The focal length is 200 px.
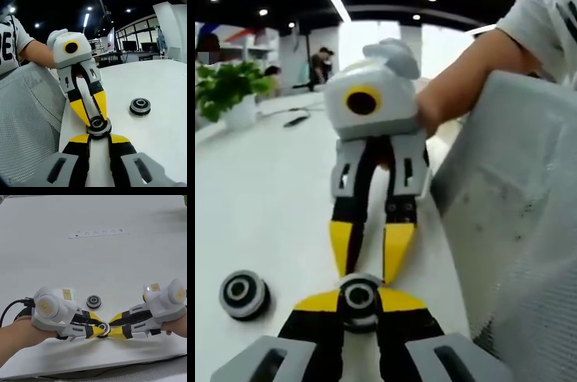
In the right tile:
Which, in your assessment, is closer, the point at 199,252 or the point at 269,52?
the point at 199,252

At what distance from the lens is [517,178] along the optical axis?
171 millimetres

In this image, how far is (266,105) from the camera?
1.064 meters

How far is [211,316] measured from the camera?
8.7 cm

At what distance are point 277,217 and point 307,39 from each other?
207.7 cm

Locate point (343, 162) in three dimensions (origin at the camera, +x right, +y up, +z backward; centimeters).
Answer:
(-3.9, 2.6, -17.9)

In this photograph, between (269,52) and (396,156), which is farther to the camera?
(269,52)

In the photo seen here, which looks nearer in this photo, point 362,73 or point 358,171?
point 362,73

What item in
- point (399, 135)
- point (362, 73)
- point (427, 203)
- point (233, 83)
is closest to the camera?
point (362, 73)

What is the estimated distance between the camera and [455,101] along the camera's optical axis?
23.1 centimetres

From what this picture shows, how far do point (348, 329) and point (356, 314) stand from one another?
13 mm

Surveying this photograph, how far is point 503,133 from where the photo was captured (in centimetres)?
18.9

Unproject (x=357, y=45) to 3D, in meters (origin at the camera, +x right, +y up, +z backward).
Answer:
(-0.504, 3.391, -3.650)

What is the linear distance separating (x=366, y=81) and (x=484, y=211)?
0.577 feet

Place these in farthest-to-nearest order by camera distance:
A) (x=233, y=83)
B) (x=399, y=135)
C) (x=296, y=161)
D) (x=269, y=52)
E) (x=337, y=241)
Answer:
(x=269, y=52), (x=233, y=83), (x=296, y=161), (x=399, y=135), (x=337, y=241)

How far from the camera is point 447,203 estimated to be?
0.840ft

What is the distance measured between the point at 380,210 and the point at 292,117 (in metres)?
0.624

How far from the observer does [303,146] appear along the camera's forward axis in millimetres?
390

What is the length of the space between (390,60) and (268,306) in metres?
0.214

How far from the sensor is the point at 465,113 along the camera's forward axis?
9.82 inches

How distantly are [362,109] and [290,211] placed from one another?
0.144 meters

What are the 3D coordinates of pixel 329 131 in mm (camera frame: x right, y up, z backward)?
(-143, 156, -477)

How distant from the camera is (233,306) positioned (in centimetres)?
9.0
